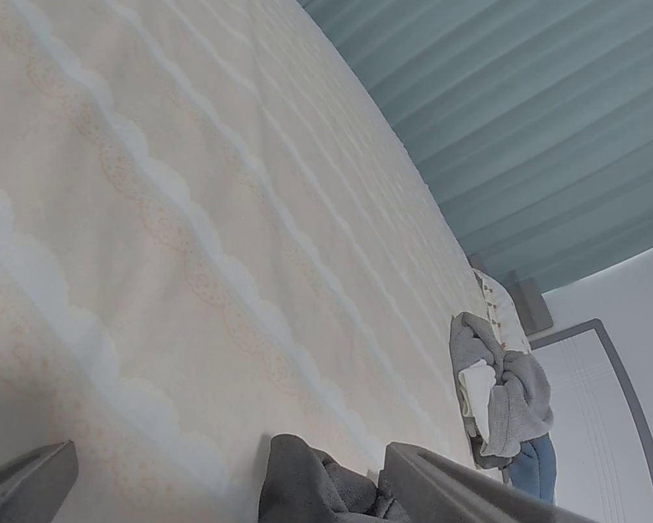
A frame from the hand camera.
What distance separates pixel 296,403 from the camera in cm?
In camera coordinates, pixel 296,403 has a depth of 15.4 cm.
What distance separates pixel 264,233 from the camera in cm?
In camera coordinates, pixel 264,233 has a depth of 18.8 cm.
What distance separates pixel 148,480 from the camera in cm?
In camera coordinates, pixel 148,480 has a depth of 8.0 cm.
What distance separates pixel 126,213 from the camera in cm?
In camera coordinates, pixel 126,213 has a depth of 11.3 cm.
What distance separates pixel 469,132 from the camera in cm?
In camera coordinates, pixel 469,132 has a depth of 137.7 cm.
